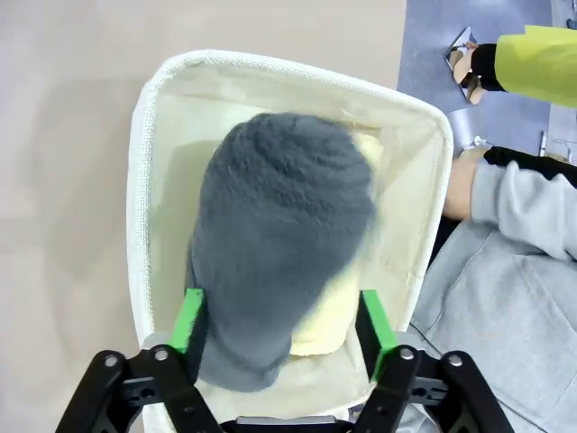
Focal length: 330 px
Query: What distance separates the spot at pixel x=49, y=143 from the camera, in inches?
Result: 8.8 in
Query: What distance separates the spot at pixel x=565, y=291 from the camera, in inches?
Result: 11.2 in
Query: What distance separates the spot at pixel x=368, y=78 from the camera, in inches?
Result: 13.2 in
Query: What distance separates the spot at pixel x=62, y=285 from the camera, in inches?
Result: 10.2 in
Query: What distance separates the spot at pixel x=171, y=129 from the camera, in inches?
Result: 10.4 in
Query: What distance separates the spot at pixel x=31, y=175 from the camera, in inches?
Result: 8.8 in
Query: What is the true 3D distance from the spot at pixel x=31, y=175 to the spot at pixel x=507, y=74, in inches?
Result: 63.3 in
